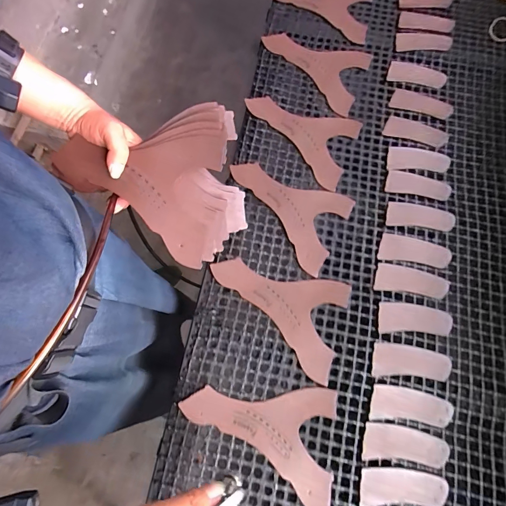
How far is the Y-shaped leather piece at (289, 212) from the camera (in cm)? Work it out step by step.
Endpoints: (242, 164), (347, 218)
True span ≈ 21.1 cm
Span in pixels = √((347 − 242)² + (218 − 164)²) = 118 px
Focal length ≈ 330 px
Depth = focal length × true span ÷ span in pixels = 330 × 21.1 ÷ 118 = 59.0 cm
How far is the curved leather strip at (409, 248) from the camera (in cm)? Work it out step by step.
Endpoints: (379, 245), (451, 256)
True span ≈ 12.5 cm
Span in pixels = √((451 − 379)² + (256 − 245)²) = 73 px
Depth = focal length × true span ÷ span in pixels = 330 × 12.5 ÷ 73 = 56.5 cm
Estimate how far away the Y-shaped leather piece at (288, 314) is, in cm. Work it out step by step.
Endpoints: (209, 267), (349, 303)
True span ≈ 23.4 cm
Span in pixels = √((349 − 209)² + (303 − 267)²) = 145 px
Depth = focal length × true span ÷ span in pixels = 330 × 23.4 ÷ 145 = 53.3 cm
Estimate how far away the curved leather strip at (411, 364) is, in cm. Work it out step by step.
Endpoints: (372, 360), (451, 365)
True span ≈ 12.1 cm
Span in pixels = √((451 − 372)² + (365 − 360)²) = 79 px
Depth = focal length × true span ÷ span in pixels = 330 × 12.1 ÷ 79 = 50.5 cm
